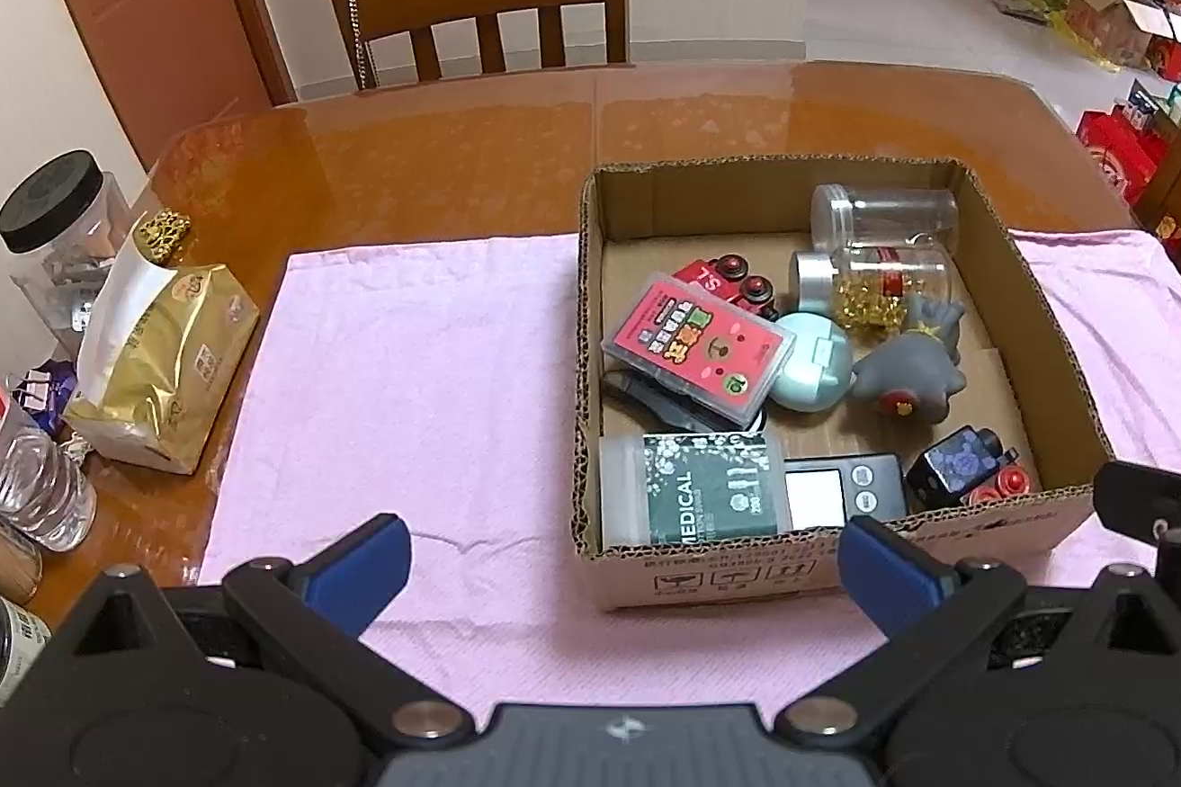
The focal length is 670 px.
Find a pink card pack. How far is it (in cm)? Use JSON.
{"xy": [700, 344], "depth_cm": 33.9}
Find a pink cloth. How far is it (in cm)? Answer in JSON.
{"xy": [409, 385], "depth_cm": 39.0}
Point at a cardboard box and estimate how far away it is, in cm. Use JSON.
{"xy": [1119, 20], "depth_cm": 206.8}
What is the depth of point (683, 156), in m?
0.516
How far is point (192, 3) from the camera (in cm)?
142.7
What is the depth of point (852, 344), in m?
0.378
